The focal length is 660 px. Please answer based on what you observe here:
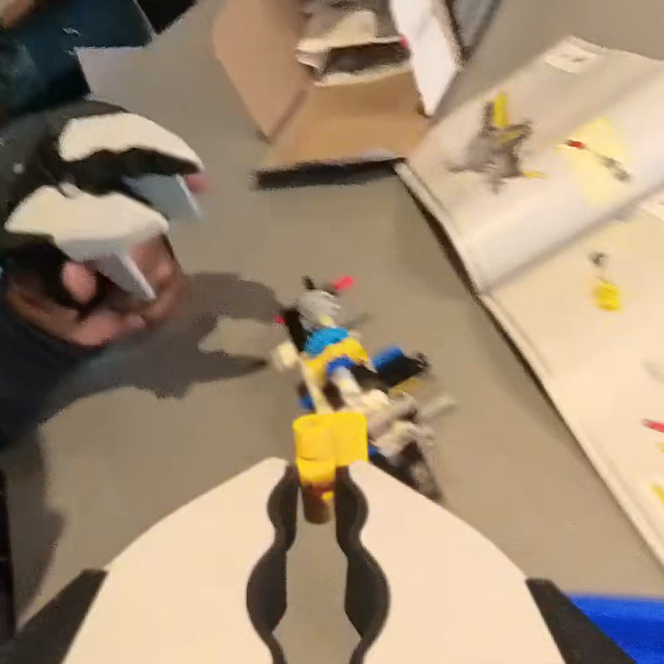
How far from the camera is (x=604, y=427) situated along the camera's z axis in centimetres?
28.1

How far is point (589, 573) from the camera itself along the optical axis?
0.247 m

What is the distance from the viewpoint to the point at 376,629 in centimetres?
8.3

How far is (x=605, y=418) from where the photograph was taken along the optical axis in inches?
11.14

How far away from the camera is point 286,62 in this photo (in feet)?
1.894

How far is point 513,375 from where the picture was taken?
12.88 inches
